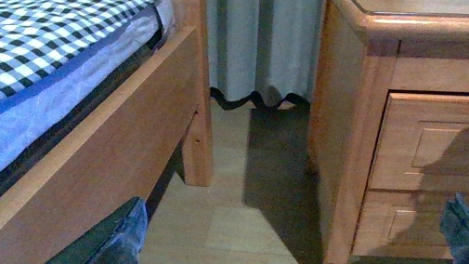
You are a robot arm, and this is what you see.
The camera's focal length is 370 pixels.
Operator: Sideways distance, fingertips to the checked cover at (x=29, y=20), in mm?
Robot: Left by 222 millimeters.
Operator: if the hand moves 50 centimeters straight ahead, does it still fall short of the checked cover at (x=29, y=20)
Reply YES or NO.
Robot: NO.
